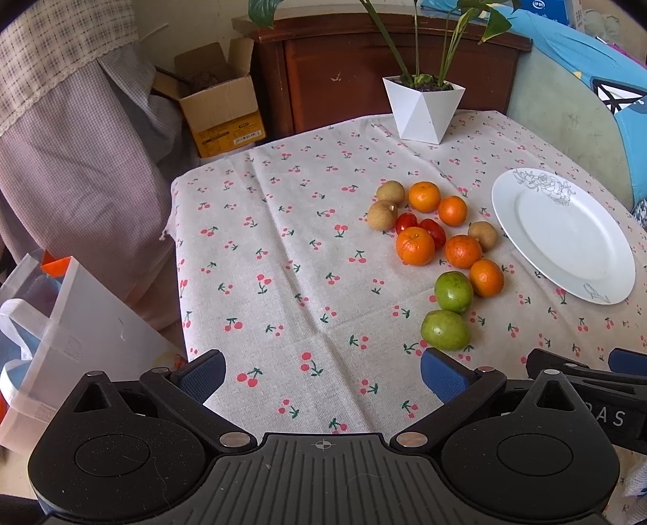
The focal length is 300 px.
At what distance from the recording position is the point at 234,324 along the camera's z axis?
222 mm

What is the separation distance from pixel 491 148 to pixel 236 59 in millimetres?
532

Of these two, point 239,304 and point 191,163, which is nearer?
point 239,304

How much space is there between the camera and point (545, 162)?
344mm

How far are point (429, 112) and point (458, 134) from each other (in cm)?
10.4

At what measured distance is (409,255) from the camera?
236mm

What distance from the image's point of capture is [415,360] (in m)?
0.199

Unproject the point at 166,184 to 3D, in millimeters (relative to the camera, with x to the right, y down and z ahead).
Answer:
(-256, -153, 425)

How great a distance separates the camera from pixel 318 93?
360mm

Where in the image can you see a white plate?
[599,279]

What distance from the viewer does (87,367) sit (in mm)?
256

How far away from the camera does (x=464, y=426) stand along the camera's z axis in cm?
6.7

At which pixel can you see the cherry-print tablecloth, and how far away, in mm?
(283,242), 272 mm

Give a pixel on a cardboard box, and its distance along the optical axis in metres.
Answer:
(220, 109), 0.431 metres

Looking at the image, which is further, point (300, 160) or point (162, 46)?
point (162, 46)

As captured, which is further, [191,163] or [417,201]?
[191,163]

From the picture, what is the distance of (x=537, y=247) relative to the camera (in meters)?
0.246

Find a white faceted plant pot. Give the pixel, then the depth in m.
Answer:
(423, 109), 0.328 m

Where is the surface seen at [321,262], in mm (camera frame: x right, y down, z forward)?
(-3, -14, 254)

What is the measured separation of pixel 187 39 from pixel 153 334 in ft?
2.187

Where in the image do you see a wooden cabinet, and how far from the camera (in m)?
(384, 69), 0.354 m

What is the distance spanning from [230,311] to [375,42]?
386 mm

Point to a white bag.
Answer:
(61, 343)
